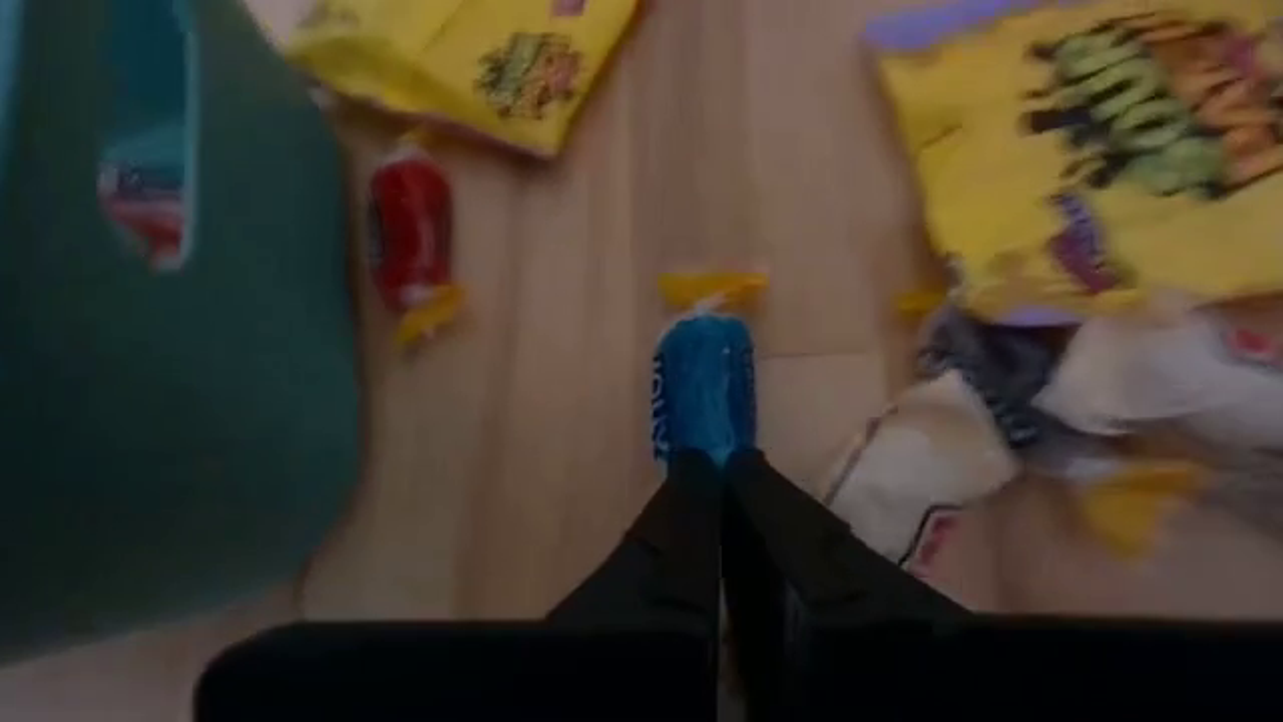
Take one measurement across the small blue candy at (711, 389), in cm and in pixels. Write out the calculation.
Real span ≈ 1.8 cm
Endpoints: (652, 389), (754, 389)
Span in the image = 754 − 652 = 102 px
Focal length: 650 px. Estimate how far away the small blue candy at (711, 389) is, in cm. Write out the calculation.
Depth = focal length × real span ÷ span in the image = 650 × 1.8 ÷ 102 = 11.5 cm
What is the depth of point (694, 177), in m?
0.136
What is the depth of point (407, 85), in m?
0.143
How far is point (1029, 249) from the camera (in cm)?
10.3
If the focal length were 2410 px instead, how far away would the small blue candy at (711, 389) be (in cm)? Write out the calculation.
Depth = focal length × real span ÷ span in the image = 2410 × 1.8 ÷ 102 = 42.5 cm
